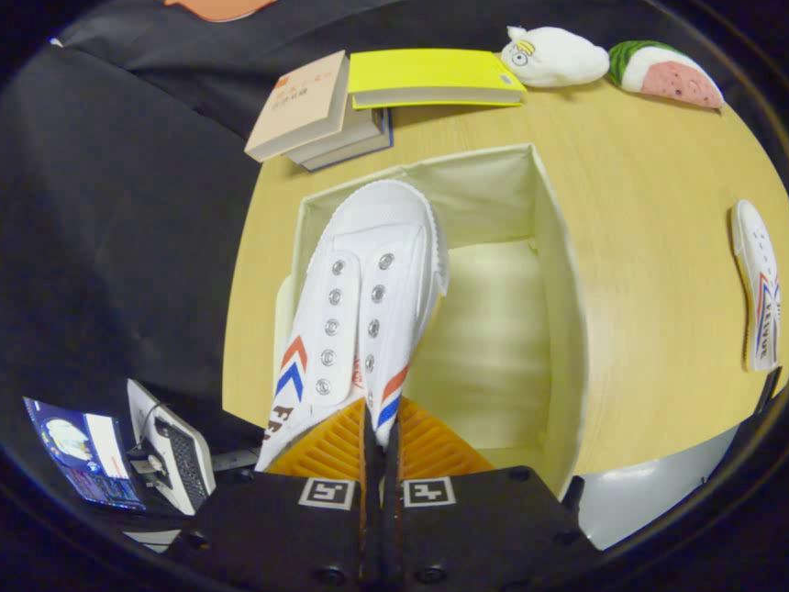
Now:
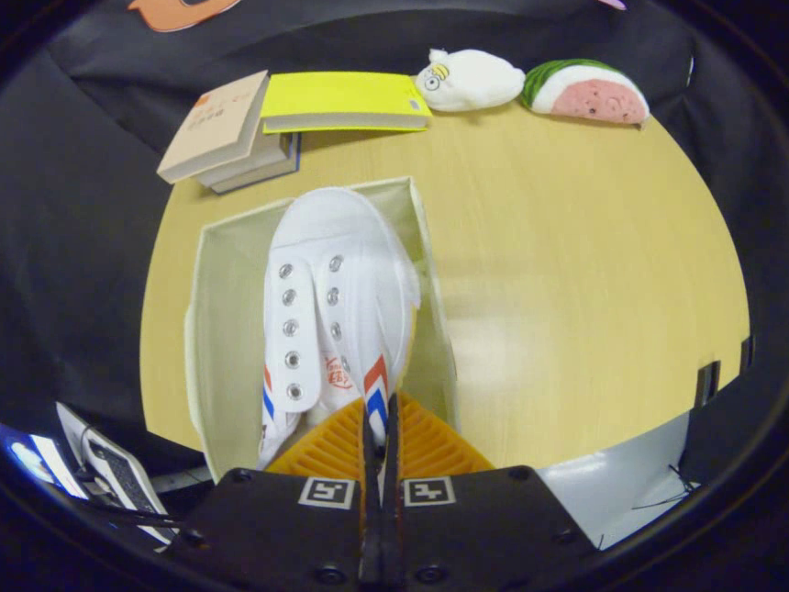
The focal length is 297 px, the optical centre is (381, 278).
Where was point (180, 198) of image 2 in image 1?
[270, 176]
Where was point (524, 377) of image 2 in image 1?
[625, 369]
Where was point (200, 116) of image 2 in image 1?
[282, 96]
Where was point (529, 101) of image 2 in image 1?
[618, 79]
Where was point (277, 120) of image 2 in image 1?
[366, 96]
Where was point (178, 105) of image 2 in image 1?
[253, 89]
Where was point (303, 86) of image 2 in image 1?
[387, 62]
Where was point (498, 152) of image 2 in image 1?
[596, 129]
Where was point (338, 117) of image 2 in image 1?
[433, 90]
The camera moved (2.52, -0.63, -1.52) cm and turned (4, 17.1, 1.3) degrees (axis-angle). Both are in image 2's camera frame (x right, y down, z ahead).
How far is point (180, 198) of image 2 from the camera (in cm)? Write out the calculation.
Same point in image 1: (270, 176)
Lens distortion: too large to triangulate
Depth by eye ≈ 50.1 cm
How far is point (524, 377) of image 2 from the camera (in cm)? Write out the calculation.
Same point in image 1: (625, 369)
Lens distortion: too large to triangulate
Depth by eye ≈ 28.8 cm
